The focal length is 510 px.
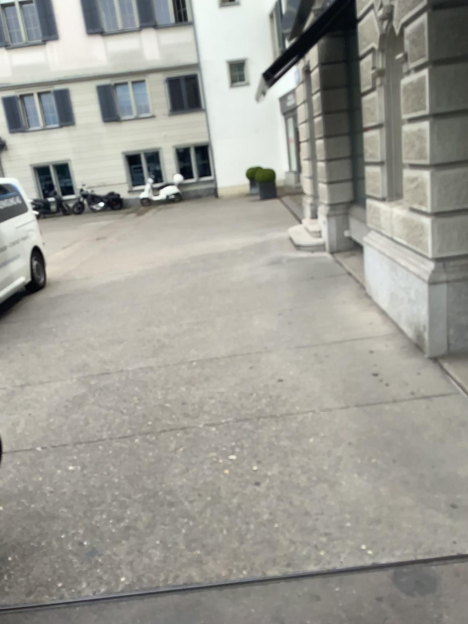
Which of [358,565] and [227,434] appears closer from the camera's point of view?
[358,565]

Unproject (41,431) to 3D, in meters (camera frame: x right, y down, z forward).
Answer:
(-1.36, 0.89, 3.61)

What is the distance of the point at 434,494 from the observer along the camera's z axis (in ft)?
7.86

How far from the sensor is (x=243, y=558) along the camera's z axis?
220cm

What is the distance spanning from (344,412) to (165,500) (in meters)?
1.26

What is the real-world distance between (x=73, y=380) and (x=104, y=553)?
232 centimetres

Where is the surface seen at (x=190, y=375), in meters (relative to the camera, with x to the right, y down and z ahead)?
(-0.35, 0.58, 4.20)

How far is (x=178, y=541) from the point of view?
237cm

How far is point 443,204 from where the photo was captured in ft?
11.3

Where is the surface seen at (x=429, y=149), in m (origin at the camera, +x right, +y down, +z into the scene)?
(1.31, -1.04, 3.40)

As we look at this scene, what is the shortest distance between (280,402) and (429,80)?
2.34m

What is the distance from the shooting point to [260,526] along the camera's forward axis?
2.38m

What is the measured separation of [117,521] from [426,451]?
1659 mm

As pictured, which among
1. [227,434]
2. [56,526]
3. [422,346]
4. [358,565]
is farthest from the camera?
[422,346]

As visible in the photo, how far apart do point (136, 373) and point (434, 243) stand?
260cm

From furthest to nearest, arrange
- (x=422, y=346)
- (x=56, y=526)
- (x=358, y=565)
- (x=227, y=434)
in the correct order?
1. (x=422, y=346)
2. (x=227, y=434)
3. (x=56, y=526)
4. (x=358, y=565)

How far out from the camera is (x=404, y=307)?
13.9 ft

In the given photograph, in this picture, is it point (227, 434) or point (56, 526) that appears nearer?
point (56, 526)

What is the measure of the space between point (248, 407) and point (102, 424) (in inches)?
40.9

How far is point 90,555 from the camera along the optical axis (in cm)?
236

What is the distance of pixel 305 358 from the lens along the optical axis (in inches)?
166

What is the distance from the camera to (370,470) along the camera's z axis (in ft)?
8.68
